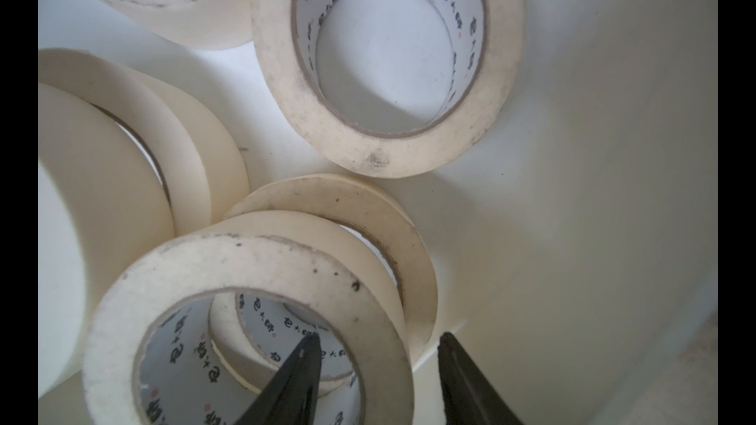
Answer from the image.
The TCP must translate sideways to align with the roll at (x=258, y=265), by 3.7 centimeters to the left.
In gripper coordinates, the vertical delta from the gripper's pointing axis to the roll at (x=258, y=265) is 4.0 centimeters up.
